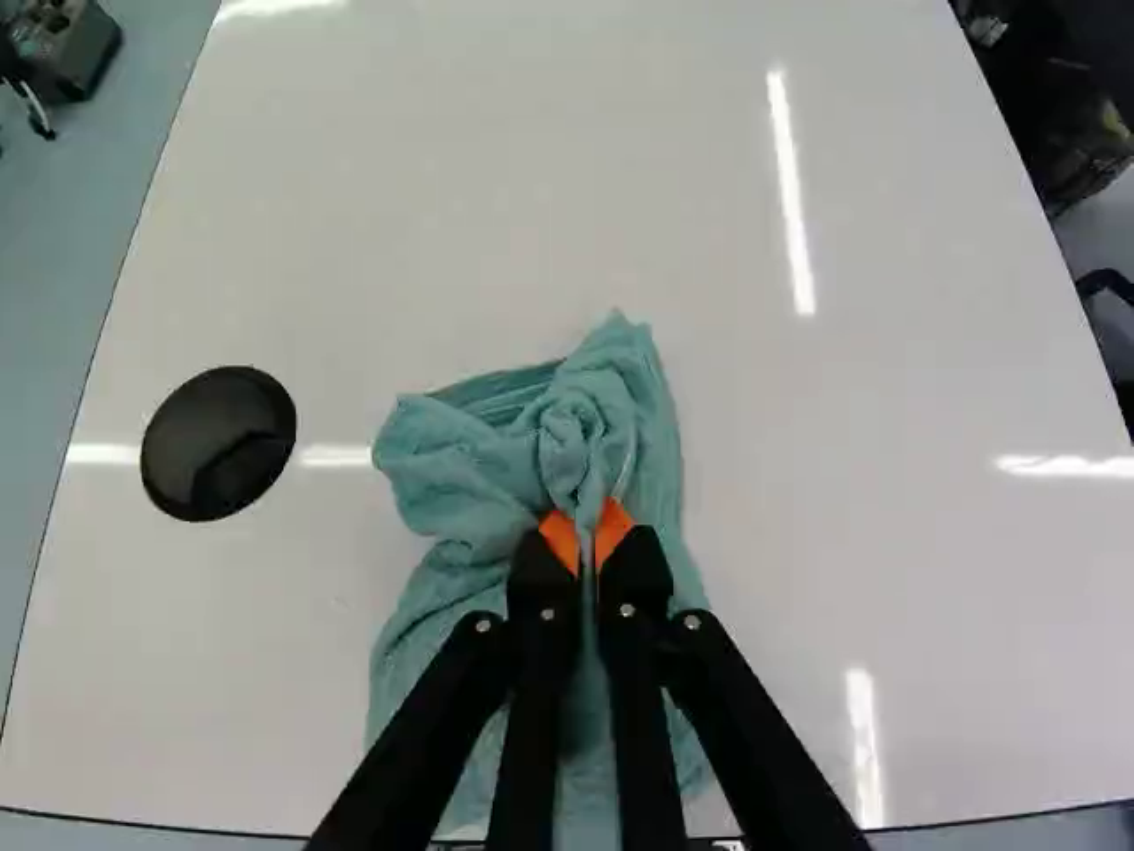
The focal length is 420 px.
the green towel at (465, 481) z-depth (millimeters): 172
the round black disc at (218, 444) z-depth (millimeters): 232
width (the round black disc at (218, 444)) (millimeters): 90
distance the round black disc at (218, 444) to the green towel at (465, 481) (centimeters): 16.5
